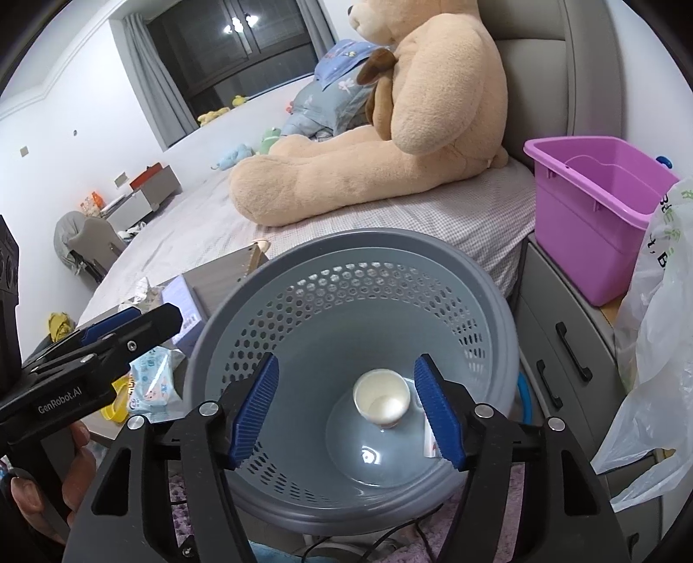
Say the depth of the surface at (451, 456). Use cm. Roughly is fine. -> 7
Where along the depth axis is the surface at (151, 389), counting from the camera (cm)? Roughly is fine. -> 20
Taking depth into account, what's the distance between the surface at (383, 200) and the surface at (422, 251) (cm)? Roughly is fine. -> 37
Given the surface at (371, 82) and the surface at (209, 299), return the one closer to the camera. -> surface at (209, 299)
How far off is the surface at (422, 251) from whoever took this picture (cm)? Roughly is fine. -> 23
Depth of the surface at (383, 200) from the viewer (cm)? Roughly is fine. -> 57
